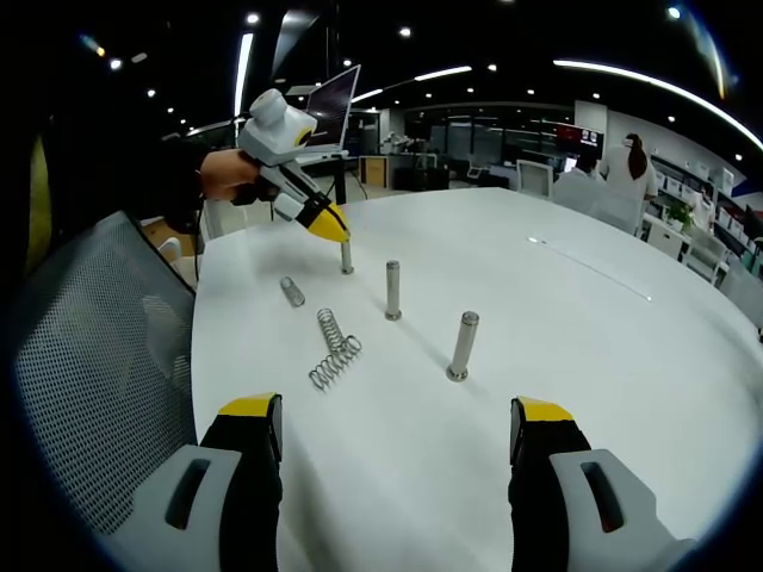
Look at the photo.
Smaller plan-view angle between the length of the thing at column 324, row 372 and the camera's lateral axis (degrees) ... 55
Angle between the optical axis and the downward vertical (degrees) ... 59
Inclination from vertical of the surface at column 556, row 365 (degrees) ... 90
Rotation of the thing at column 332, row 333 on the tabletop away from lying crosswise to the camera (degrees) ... 66
